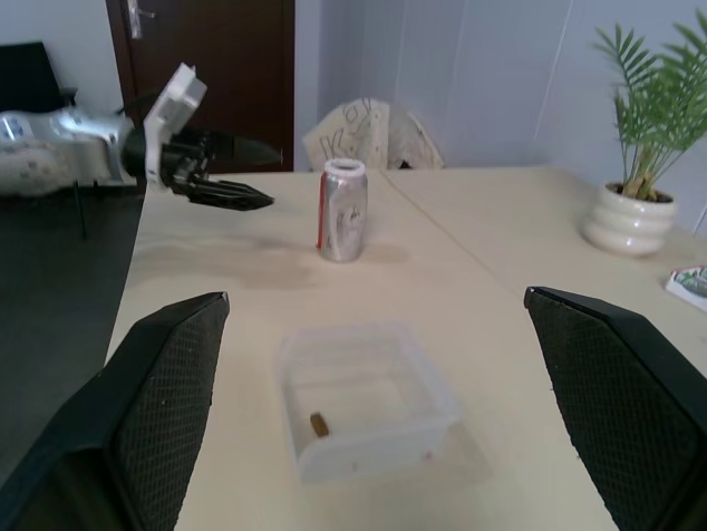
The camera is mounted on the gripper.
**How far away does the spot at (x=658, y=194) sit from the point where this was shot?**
~58.2 centimeters

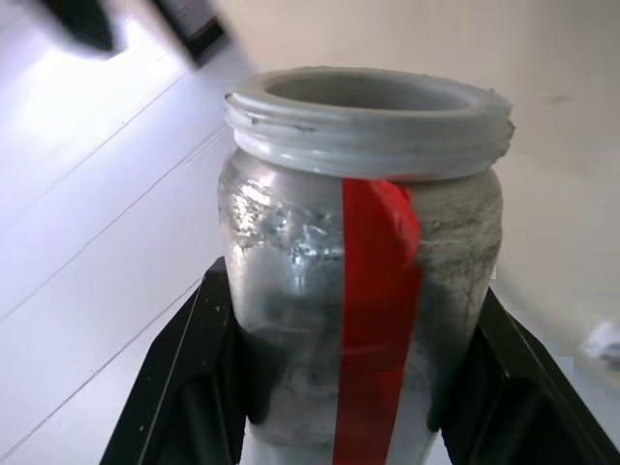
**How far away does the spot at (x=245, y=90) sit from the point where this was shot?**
~6.1 centimeters

